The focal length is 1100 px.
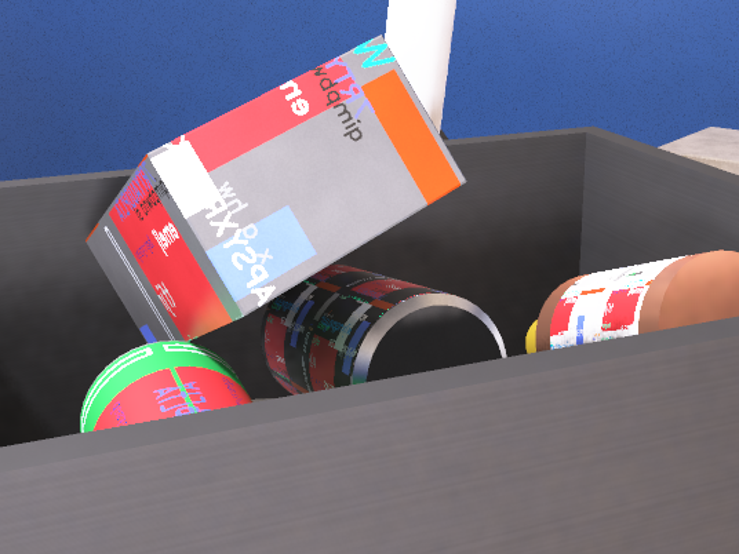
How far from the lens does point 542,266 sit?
65.3cm

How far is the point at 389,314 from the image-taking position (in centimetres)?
40.9

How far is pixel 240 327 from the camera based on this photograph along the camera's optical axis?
1.950ft

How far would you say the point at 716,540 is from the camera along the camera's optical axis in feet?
1.201

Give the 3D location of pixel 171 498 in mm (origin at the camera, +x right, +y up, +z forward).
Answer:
(-51, -57, 287)

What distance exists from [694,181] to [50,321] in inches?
12.97

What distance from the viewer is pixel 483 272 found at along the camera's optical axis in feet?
2.098

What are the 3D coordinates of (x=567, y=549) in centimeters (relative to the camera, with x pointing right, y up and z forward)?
(6.1, -8.5, 34.3)

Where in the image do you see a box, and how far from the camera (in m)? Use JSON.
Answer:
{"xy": [270, 195], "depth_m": 0.372}

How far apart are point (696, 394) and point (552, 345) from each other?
0.584 feet

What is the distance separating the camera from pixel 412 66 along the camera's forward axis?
2.676 feet

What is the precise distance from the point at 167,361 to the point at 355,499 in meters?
0.139

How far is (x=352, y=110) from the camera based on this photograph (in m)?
0.387

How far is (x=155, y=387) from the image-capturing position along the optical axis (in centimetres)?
40.5
